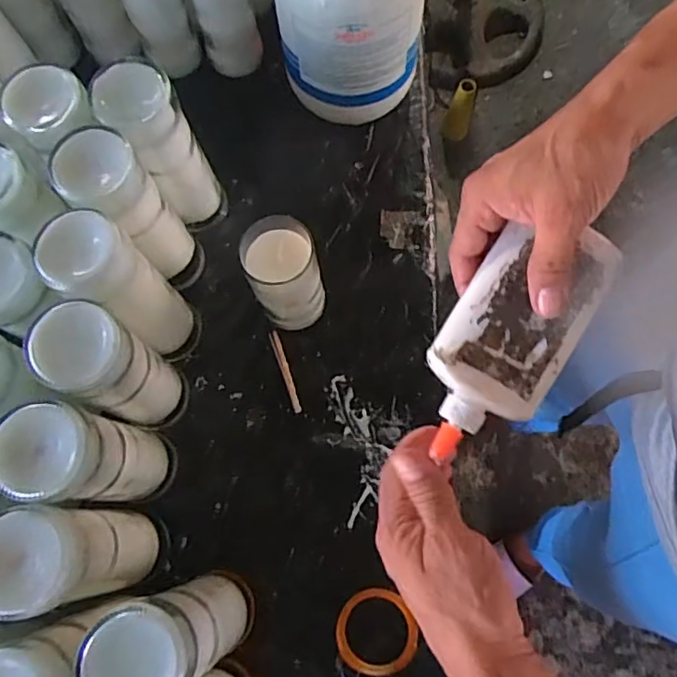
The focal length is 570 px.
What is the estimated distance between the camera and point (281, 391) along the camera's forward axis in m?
0.589

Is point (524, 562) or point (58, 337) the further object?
point (524, 562)

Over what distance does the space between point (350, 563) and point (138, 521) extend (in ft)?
0.655

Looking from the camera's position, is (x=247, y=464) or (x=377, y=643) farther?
(x=247, y=464)

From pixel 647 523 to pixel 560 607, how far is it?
28.15 inches

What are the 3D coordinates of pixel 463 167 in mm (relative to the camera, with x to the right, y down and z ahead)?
(309, -423, 1396)

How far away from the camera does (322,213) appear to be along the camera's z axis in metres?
0.643

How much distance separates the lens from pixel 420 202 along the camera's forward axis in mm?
647

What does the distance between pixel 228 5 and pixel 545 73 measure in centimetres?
113.5

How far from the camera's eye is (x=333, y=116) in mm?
668

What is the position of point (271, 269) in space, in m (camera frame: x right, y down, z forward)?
(-0.060, -0.061, 0.506)

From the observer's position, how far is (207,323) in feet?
1.998

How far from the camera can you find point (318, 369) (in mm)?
594

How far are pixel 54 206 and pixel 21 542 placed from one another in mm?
269

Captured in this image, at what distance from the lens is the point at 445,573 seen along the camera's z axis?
0.990 feet

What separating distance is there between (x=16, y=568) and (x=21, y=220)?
0.879 ft

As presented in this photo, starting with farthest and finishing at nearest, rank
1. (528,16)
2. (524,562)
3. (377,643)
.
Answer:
(528,16), (524,562), (377,643)

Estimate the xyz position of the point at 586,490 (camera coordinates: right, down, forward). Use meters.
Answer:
(0.533, 0.327, 1.217)

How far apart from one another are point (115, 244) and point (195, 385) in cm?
20.4

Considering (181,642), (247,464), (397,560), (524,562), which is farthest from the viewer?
(524,562)

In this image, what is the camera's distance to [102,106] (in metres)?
0.454

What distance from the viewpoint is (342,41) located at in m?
0.544

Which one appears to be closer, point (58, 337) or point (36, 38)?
point (58, 337)
